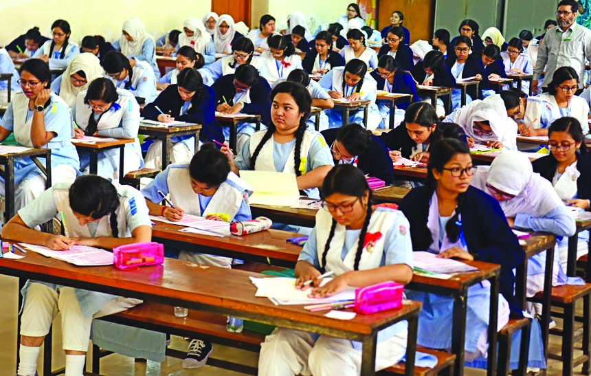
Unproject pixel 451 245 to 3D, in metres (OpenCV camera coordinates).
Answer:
(0.57, 0.21, 3.49)

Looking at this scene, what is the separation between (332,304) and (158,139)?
466 cm

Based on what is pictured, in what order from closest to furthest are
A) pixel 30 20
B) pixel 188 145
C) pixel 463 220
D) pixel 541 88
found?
pixel 463 220, pixel 188 145, pixel 541 88, pixel 30 20

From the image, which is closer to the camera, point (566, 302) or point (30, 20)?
point (566, 302)

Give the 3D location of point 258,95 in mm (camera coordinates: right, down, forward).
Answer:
(-315, -774, 7988)

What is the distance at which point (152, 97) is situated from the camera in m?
8.40

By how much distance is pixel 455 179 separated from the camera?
11.3 ft

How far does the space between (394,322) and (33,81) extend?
11.8ft

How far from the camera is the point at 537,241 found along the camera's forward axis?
142 inches

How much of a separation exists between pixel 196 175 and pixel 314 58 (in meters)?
8.33

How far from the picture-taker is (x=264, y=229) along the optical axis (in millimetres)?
3803

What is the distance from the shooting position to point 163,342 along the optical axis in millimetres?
3520

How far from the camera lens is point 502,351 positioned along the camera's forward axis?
11.1 feet

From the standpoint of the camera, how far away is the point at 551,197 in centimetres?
390

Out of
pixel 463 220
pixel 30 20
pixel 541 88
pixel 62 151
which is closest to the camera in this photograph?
pixel 463 220

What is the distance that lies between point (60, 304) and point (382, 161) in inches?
90.6

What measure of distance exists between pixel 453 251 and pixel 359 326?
888 mm

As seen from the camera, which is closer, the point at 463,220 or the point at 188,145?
the point at 463,220

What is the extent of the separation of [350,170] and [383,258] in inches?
12.4

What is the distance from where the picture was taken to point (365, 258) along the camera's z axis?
3035 millimetres

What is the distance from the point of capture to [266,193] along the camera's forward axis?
14.6 ft

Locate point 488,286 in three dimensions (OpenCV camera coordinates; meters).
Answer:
(0.69, 0.35, 3.40)

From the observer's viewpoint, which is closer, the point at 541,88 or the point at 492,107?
the point at 492,107
